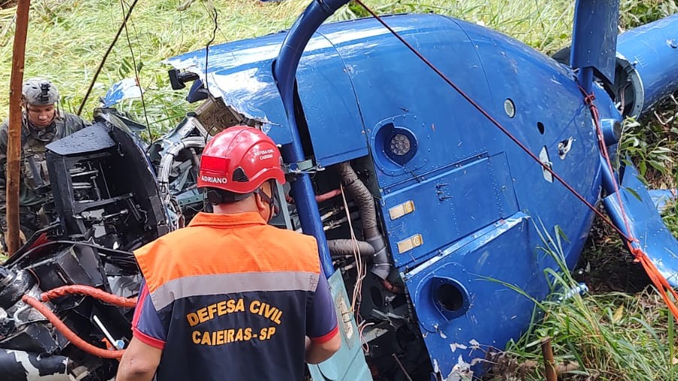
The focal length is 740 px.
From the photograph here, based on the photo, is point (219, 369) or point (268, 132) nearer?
point (219, 369)

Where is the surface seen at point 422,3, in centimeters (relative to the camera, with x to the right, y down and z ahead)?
(82, -186, 734)

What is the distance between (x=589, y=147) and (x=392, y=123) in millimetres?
1419

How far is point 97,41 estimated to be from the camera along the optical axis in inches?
345

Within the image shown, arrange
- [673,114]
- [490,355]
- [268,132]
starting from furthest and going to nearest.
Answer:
1. [673,114]
2. [490,355]
3. [268,132]

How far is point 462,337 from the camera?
337cm

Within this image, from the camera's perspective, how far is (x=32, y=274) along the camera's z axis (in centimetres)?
274

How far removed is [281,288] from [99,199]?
5.09 feet

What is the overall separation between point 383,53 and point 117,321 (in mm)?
1671

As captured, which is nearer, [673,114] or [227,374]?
[227,374]

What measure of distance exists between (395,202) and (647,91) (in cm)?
254

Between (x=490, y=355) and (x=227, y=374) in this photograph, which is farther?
(x=490, y=355)

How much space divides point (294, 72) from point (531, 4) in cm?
459

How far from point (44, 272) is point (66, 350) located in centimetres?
36

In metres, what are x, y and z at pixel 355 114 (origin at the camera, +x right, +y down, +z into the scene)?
(0.07, -0.33, 3.23)

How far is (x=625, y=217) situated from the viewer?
4.17 m

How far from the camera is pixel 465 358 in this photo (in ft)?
11.1

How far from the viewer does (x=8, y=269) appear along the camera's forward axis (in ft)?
8.82

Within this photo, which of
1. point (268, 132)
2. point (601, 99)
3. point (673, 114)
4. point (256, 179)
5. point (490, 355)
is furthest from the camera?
point (673, 114)

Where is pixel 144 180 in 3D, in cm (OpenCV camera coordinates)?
(-83, -4, 315)

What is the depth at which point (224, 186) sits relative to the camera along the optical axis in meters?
2.02

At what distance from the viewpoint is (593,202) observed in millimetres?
4201

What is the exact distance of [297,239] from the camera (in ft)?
6.92
